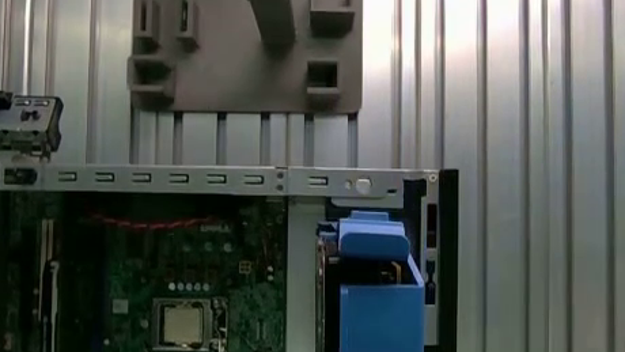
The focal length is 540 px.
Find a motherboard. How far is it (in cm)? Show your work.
Location: (146, 309)
Endpoints: (6, 328), (283, 335)
Size in the image = sqrt((283 - 6)^2 + (335 - 328)^2) = 277 px
Actual size ≈ 24.0 cm
Distance from the camera = focal length * actual size / size in the image = 540 * 24.0 / 277 = 46.8 cm
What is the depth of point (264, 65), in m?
0.484
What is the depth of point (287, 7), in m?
0.383
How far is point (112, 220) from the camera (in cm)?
32.1
